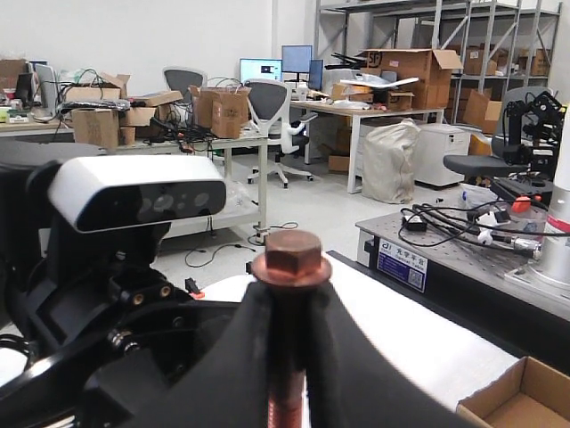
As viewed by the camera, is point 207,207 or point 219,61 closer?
point 207,207

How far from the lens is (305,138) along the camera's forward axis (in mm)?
4472

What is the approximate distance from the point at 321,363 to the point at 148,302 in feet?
0.398

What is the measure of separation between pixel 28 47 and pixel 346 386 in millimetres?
4794

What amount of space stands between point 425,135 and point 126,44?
122.59 inches

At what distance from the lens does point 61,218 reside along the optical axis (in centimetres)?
18.8

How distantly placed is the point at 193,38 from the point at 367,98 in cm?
207.5

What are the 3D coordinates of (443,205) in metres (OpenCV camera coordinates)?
(0.371, 0.024, 1.052)

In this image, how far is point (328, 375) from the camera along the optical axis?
0.074m

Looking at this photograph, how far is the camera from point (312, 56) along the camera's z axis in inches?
215.94

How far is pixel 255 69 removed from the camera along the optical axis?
5.301 m

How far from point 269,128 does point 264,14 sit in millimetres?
1937

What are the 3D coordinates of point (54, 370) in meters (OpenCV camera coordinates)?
(-0.086, 0.064, 0.159)

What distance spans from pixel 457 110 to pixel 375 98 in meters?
1.099

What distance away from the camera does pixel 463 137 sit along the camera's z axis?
4012 mm

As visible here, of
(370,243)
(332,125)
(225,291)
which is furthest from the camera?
(332,125)

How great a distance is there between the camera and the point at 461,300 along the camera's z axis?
2.511 ft

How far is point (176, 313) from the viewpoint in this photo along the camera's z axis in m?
0.180

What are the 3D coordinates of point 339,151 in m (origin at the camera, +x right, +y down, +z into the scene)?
(0.575, -0.512, 4.982)

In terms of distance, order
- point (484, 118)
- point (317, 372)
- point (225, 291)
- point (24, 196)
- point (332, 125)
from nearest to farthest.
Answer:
point (317, 372) < point (24, 196) < point (225, 291) < point (484, 118) < point (332, 125)

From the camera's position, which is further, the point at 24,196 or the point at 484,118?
the point at 484,118

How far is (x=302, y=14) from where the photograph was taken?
5.507 m

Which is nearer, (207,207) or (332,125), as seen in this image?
(207,207)
